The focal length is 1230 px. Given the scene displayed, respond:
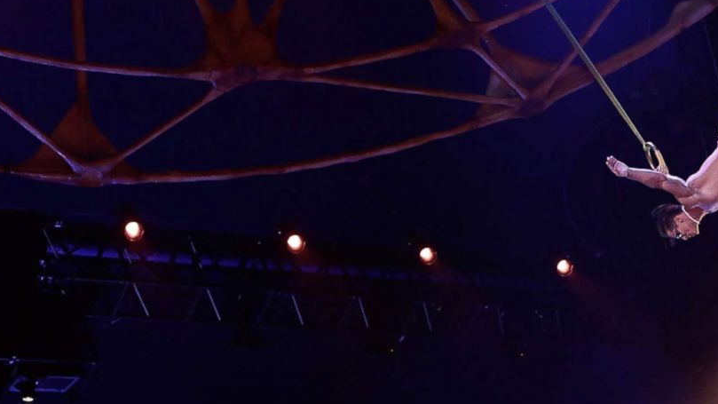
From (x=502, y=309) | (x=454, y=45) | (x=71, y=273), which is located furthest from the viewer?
(x=502, y=309)

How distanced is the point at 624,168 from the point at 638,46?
2.52 meters

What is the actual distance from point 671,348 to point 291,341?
4340 millimetres

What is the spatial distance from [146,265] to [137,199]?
1.45 metres

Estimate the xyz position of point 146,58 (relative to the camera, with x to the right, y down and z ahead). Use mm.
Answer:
(-2262, -1533, 13072)

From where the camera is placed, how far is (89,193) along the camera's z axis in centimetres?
1313

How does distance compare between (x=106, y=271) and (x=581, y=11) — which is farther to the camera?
(x=581, y=11)

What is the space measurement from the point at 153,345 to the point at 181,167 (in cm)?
195

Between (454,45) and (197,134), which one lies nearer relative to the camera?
(454,45)

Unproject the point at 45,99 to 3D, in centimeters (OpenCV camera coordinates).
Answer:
(-323, -105, 1267)

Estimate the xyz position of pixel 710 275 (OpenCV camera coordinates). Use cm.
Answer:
(387, 81, 1359)

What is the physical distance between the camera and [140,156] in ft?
44.1

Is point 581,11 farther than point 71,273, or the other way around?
point 581,11

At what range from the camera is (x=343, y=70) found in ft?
45.6

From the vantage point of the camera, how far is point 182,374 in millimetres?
13343

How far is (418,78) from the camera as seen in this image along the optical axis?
14.0 meters

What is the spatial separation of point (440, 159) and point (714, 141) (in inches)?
135

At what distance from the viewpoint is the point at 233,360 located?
1361 centimetres

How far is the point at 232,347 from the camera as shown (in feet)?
44.7

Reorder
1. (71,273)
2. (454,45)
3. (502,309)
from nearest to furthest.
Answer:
(454,45), (71,273), (502,309)

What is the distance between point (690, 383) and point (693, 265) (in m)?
2.46

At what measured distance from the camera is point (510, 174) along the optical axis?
14.6m

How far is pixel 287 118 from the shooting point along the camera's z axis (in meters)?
13.6
